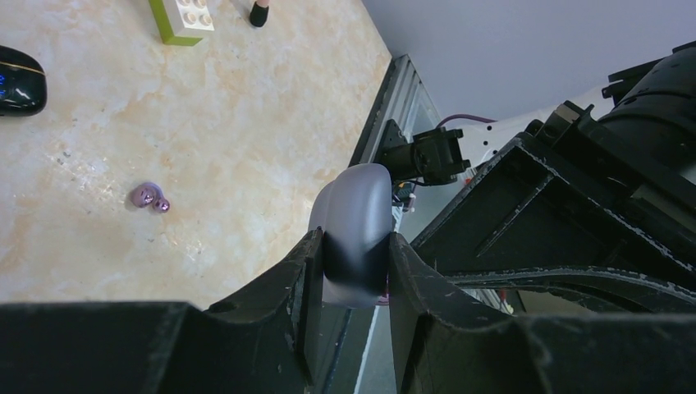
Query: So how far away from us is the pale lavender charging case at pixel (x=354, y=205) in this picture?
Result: 13.9 centimeters
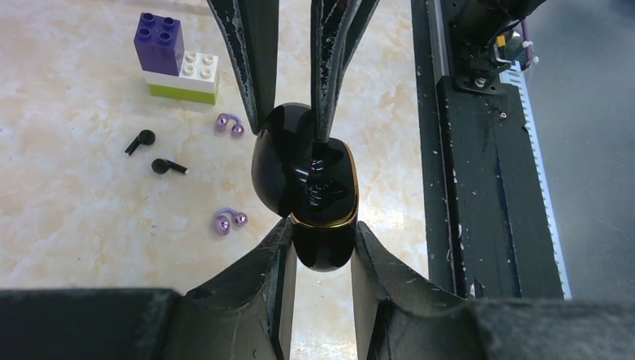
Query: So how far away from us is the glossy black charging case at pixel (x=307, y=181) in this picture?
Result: 11.2 centimeters
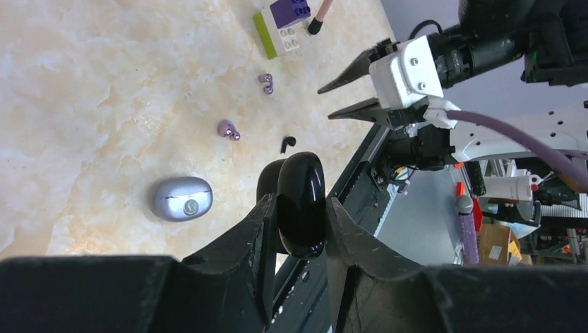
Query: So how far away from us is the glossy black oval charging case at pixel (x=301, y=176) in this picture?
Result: 14.2 centimeters
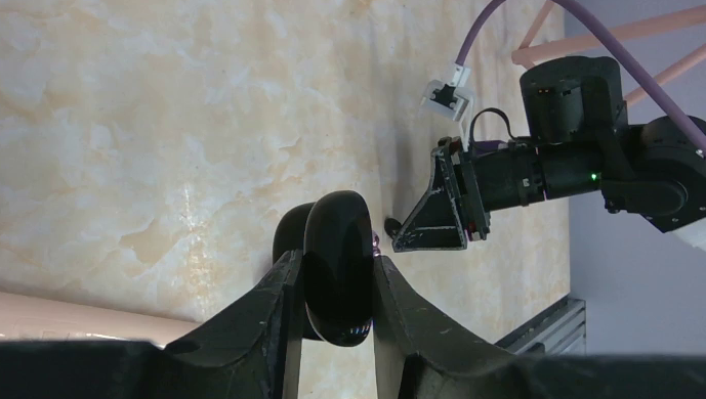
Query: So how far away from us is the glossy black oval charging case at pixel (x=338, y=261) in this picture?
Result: 13.8 centimeters
